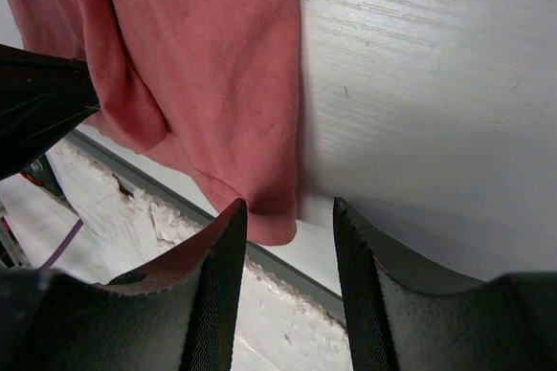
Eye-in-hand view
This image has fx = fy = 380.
Which way is the metal strip near x=132, y=178 from the fingertips, left or right, and how far? Use a full sentence.

Seen from the wrist camera, the metal strip near x=132, y=178 is offset from the fingertips by 0.115 m to the left.

How far left or right of the fingertips is the red cloth near x=177, y=8? Use a full sentence.

Compared with the fingertips, the red cloth near x=177, y=8 sits off to the side by 0.041 m to the left.

Determine the axial distance between the fingertips and the metal strip near x=132, y=178. Use a full sentence.

Counting only the direction the gripper points, the metal strip near x=132, y=178 is ahead of the jaw tips by 0.076 m.

How far forward until the jaws are level with the red cloth near x=177, y=8? Use a full sentence.

The axial distance from the jaws to the red cloth near x=177, y=8 is 0.046 m.

